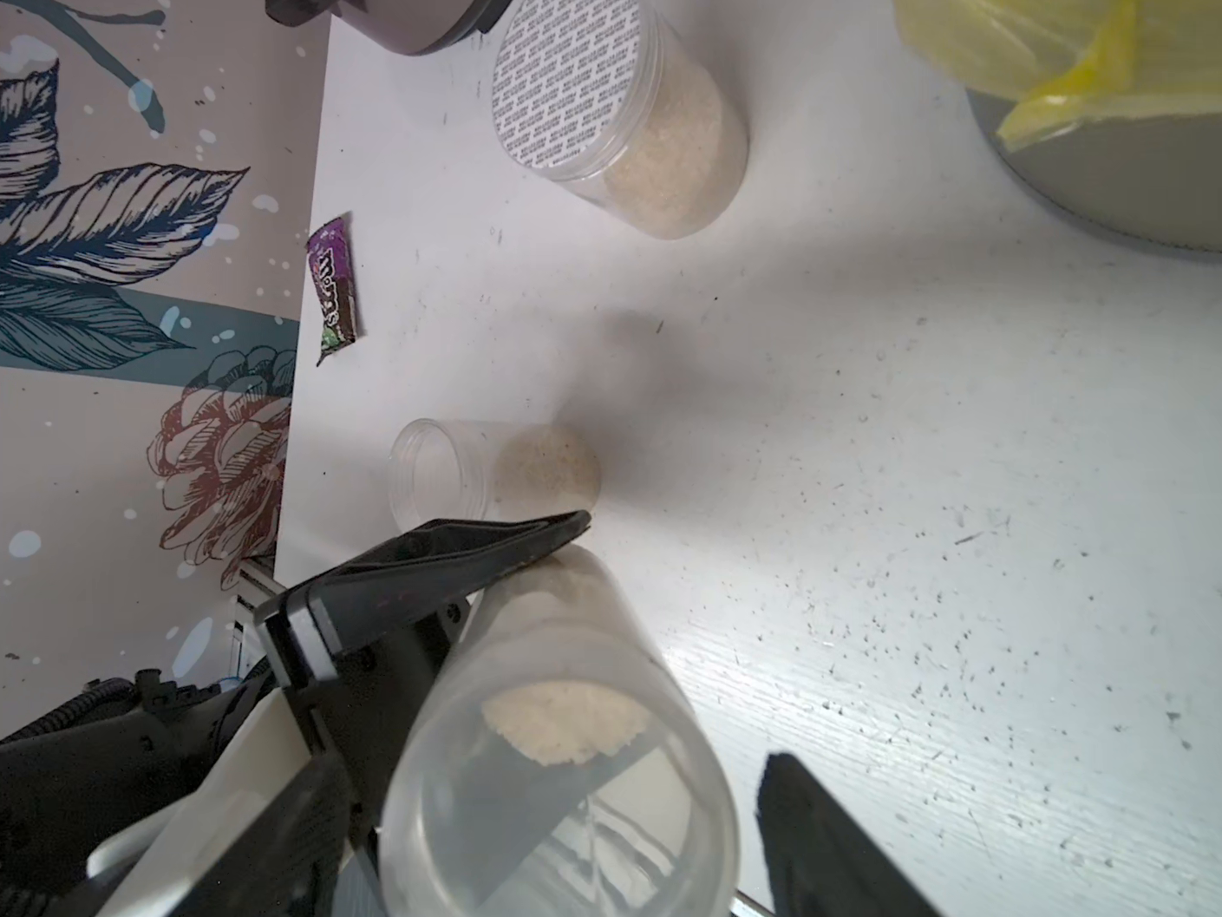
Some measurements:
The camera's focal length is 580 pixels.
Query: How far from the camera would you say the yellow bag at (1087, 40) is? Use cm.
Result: 11.1 cm
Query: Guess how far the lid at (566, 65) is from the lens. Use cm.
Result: 25.5 cm
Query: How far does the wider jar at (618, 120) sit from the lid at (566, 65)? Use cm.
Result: 3.7 cm
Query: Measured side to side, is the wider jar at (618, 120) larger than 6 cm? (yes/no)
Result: yes
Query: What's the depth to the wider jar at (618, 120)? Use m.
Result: 0.244 m
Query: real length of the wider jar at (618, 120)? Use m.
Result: 0.139 m
